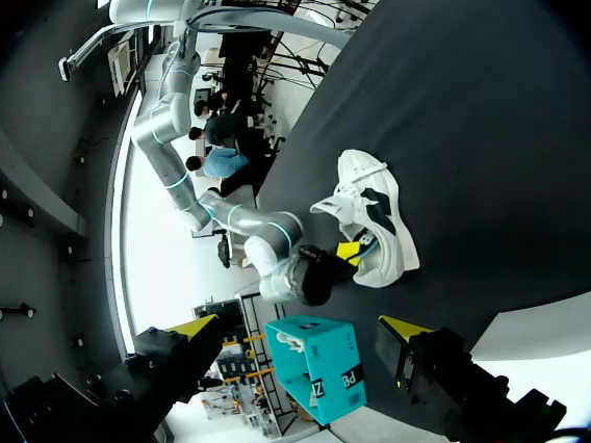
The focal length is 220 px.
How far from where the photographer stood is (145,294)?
2.605 meters

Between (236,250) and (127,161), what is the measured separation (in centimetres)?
271.1

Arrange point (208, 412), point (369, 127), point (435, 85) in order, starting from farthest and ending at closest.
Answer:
point (208, 412)
point (369, 127)
point (435, 85)

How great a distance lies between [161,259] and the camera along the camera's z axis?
287.0 centimetres

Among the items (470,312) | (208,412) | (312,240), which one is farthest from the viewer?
(208,412)

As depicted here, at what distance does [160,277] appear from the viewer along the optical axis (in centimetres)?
278.8

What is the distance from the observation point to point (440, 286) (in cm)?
30.6

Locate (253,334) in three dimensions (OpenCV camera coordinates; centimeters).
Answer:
(-67.3, 176.7, 309.5)

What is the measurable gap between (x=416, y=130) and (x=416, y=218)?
16.1 centimetres

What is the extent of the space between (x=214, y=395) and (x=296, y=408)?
1.310 meters

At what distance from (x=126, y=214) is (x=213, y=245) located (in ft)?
5.352

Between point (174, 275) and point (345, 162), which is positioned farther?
point (174, 275)

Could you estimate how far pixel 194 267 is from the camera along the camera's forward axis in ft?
9.960

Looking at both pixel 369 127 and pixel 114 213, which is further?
pixel 114 213

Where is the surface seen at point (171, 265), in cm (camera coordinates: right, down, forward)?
(-188.8, 63.9, 290.5)

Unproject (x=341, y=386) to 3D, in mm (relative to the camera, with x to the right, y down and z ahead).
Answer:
(125, 442, 461)

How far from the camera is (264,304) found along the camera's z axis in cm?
332.5

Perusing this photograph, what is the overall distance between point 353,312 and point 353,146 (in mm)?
425

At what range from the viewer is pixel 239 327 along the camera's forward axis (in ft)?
8.577

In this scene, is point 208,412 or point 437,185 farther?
point 208,412

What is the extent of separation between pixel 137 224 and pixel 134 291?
3.485 ft

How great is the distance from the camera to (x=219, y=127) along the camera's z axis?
264.4cm

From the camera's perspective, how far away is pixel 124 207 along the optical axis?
281.9 centimetres
